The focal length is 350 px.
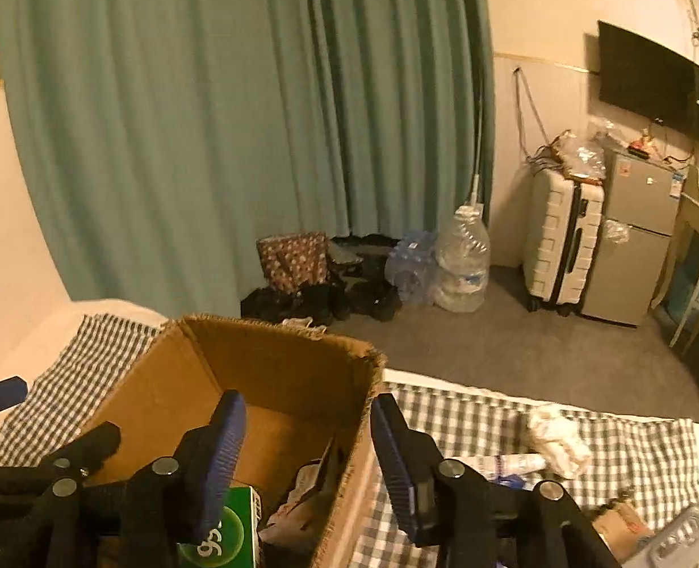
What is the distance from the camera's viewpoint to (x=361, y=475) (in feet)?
0.686

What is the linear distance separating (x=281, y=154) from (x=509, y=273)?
1290mm

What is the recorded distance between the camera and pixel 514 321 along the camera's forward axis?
1.393 meters

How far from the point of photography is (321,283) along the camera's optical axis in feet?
4.967

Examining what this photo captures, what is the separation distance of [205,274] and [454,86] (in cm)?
144.4

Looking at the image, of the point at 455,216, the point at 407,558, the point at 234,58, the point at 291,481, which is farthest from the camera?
the point at 455,216

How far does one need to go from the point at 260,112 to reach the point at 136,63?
0.671m

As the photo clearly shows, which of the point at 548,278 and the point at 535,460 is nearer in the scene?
the point at 535,460

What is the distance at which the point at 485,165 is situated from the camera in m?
1.615

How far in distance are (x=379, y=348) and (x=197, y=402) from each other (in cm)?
103.1

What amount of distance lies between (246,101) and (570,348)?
1.626 metres

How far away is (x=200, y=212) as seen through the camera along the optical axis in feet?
3.427

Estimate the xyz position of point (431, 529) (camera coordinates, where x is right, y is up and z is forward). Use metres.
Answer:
(0.021, -0.057, 0.066)

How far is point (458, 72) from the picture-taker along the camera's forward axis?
1.429 metres

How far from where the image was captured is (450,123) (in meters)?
1.581

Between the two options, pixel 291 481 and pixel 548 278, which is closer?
pixel 291 481

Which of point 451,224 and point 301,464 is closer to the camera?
point 301,464

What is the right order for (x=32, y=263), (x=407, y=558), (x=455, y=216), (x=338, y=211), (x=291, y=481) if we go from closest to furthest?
(x=407, y=558)
(x=291, y=481)
(x=32, y=263)
(x=455, y=216)
(x=338, y=211)

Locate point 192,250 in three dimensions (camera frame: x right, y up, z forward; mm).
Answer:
(-490, 112, 1014)

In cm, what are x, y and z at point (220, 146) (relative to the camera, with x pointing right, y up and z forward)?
(-43.8, 48.9, 109.1)

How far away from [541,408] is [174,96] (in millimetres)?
1130

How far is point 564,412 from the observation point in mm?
358

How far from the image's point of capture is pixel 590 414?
0.347 m
